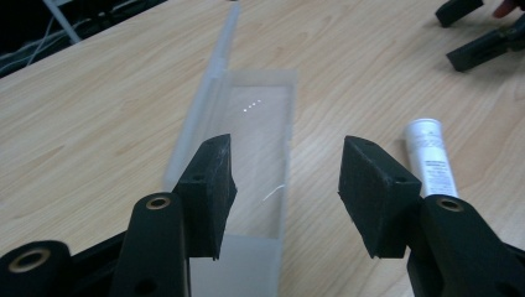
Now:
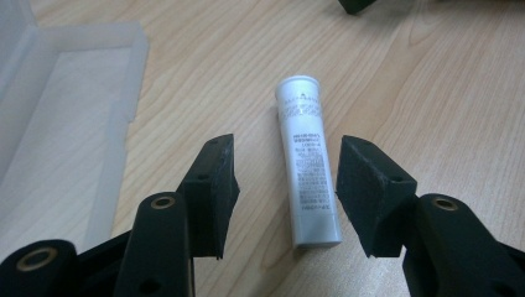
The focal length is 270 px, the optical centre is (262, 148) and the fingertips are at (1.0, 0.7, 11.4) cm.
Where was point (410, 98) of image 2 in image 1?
[518, 143]
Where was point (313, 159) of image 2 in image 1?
[442, 179]
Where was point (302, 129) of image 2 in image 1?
[432, 157]
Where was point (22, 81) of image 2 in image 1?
[218, 105]
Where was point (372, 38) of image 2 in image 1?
[479, 92]
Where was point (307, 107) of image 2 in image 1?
[435, 141]
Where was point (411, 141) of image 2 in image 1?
[520, 178]
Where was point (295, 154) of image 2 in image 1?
[427, 174]
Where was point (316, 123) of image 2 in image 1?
[442, 153]
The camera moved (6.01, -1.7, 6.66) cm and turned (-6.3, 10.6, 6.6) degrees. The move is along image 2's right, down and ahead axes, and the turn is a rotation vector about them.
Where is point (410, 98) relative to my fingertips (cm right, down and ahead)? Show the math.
Same point in image 1: (518, 143)
Lens distortion: small
With the camera's turn undone = (518, 143) rotated by (6.3, -10.6, -6.6) degrees = (436, 93)
Parallax in x = 436 - 410 = 26 px
Pixels from centre = 436 - 262 = 174 px
Depth = (focal length · move right - pixels from centre · move ahead) / parallax = (270 · 6.01 - 174 · 6.66) / 26 = (1622.7 - 1158.84) / 26 = 463.86 / 26 = 17.8 cm
Right of the camera = (x - centre x) · depth / focal length = (410 - 262) · 17.8 / 270 = 9.8 cm
Down from the camera = (y - centre y) · depth / focal length = (98 - 148) · 17.8 / 270 = -3.3 cm
From the fingertips = (right, down, depth) - fingertips = (9.8, -3.3, 17.8) - (1.0, 0.7, 11.4) = (8.8, -4.0, 6.4) cm
Between the fingers? no
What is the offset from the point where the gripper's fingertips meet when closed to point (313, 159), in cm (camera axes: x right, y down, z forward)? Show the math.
Same point in image 1: (442, 179)
Lens distortion: small
With the camera's turn undone = (442, 179) rotated by (6.3, -10.6, -6.6) degrees = (377, 132)
Parallax in x = 377 - 313 = 64 px
Pixels from centre = 377 - 262 = 115 px
Depth = (focal length · move right - pixels from centre · move ahead) / parallax = (270 · 6.01 - 115 · 6.66) / 64 = (1622.7 - 765.9) / 64 = 856.8 / 64 = 13.4 cm
Right of the camera = (x - centre x) · depth / focal length = (313 - 262) · 13.4 / 270 = 2.5 cm
Down from the camera = (y - centre y) · depth / focal length = (159 - 148) · 13.4 / 270 = 0.5 cm
From the fingertips = (right, down, depth) - fingertips = (2.5, 0.5, 13.4) - (1.0, 0.7, 11.4) = (1.5, -0.2, 2.0) cm
Between the fingers? no
